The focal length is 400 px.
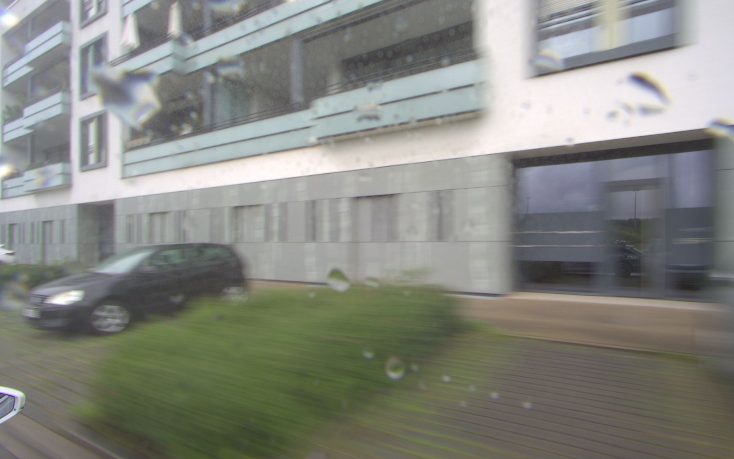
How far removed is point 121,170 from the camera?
1865 cm

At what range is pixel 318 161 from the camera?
1222 centimetres

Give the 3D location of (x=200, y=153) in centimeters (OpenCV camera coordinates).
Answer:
(-642, -282, 1553)

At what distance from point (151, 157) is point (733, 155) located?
19.2m

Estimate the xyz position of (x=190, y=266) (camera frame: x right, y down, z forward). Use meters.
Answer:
(-3.53, 0.73, 8.01)

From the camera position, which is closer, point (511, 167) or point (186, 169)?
point (511, 167)

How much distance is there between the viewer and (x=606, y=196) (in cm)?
894

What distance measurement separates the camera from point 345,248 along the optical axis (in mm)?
11549

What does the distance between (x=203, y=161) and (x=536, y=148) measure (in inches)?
474

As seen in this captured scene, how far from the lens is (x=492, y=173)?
9.31 meters

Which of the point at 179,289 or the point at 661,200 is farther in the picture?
the point at 661,200

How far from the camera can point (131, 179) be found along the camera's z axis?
18.2m

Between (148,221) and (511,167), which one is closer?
(511,167)

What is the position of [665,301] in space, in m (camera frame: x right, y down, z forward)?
(6.36, 1.47, 8.26)

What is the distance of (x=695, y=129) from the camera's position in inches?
287

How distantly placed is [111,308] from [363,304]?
184 inches

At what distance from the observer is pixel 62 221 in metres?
21.9

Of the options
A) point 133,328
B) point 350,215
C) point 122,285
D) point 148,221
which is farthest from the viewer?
point 148,221

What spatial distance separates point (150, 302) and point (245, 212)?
286 inches

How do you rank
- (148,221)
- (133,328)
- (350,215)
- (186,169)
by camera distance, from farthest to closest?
(148,221) → (186,169) → (350,215) → (133,328)

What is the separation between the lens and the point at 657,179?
8468 millimetres

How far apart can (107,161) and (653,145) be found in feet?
70.2

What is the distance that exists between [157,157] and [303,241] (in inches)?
351
